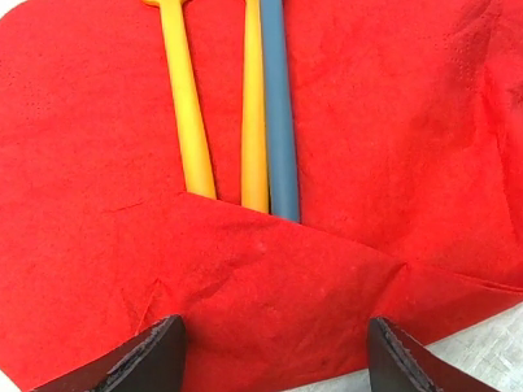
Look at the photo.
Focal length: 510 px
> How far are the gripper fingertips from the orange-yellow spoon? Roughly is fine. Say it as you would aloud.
Six centimetres
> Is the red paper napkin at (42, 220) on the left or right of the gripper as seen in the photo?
Left
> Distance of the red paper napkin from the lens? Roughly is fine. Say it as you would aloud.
Sixteen centimetres
